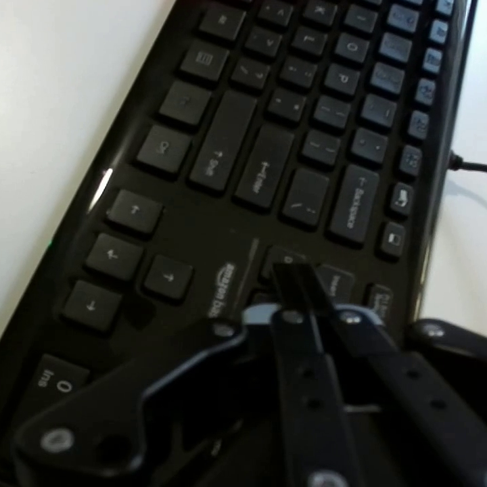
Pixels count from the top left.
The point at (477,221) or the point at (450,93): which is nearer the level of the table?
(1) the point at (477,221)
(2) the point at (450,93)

1

